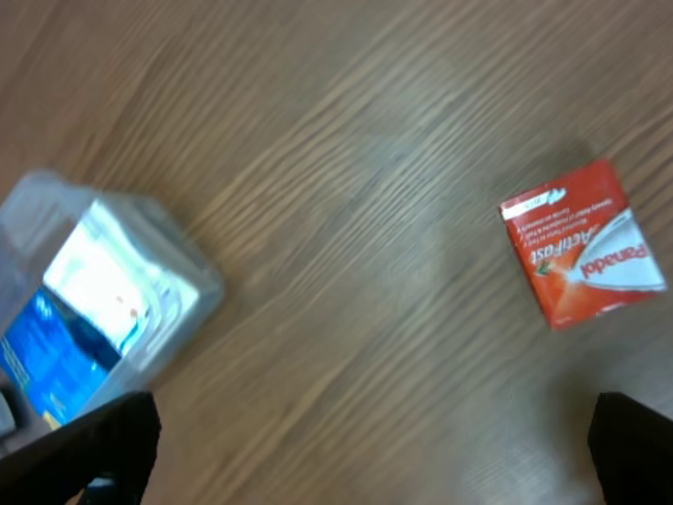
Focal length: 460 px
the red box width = 0.070 m
